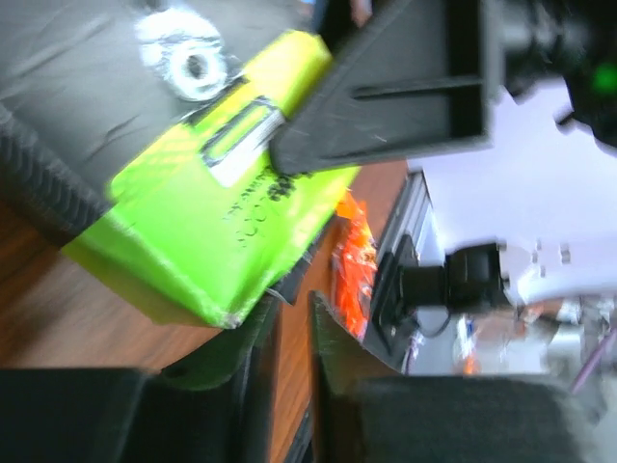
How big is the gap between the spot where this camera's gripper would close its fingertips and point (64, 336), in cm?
10.8

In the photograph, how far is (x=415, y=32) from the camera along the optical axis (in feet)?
0.432

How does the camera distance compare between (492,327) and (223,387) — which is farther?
(492,327)

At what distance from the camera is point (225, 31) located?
0.109 meters

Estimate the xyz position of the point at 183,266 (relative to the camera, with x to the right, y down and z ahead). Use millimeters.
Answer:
(-34, 8, 97)

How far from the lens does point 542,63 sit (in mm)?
189

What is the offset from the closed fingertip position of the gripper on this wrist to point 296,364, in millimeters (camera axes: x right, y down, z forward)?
(-7, 85, 168)

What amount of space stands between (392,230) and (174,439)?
542mm

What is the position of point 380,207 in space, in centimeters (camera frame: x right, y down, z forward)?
(9.3, -3.8, 53.6)

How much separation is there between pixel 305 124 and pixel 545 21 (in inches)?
5.49

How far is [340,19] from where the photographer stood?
185 millimetres

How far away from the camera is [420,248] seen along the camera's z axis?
0.671m

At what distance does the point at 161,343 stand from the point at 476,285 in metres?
0.369

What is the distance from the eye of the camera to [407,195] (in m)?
0.658

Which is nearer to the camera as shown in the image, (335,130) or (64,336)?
(335,130)

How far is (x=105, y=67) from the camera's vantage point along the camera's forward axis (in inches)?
3.39

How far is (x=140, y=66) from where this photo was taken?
0.091 metres

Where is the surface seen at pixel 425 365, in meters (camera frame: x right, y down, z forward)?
(0.180, 0.211, 0.607)

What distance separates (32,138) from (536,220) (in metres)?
0.803

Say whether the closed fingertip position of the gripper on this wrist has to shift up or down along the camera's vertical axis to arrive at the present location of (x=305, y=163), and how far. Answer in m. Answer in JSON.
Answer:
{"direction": "up", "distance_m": 0.048}

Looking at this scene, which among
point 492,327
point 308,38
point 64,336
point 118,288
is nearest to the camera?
point 118,288

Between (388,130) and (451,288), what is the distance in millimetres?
389

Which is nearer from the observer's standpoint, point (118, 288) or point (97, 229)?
point (97, 229)

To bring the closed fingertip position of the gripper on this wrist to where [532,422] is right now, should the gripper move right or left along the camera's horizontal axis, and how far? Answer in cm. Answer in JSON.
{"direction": "right", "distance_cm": 2.6}

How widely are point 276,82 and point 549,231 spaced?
0.759 m

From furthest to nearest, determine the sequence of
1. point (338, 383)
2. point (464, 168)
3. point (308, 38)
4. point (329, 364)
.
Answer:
1. point (464, 168)
2. point (308, 38)
3. point (329, 364)
4. point (338, 383)

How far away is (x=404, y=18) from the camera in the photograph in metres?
0.129
